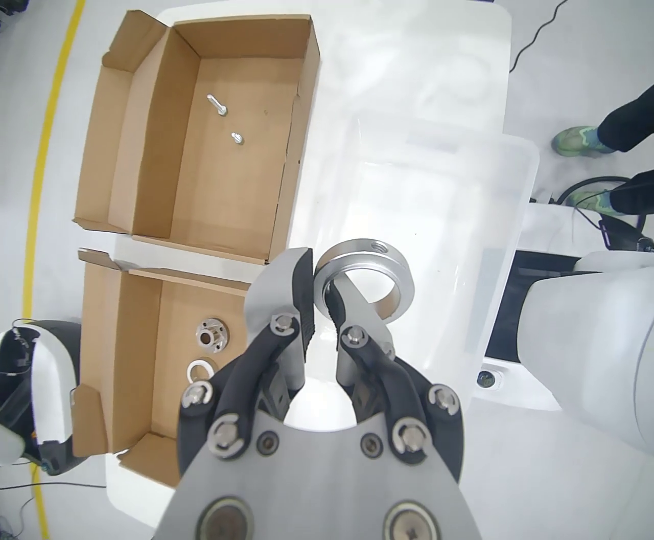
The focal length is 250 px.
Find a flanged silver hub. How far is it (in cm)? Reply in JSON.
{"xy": [211, 334], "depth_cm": 37.1}
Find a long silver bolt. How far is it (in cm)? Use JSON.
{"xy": [217, 105], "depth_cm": 35.8}
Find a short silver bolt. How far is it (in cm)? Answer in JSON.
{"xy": [236, 137], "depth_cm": 36.2}
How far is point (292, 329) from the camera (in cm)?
8.5
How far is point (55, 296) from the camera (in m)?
1.337
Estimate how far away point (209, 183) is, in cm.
38.8
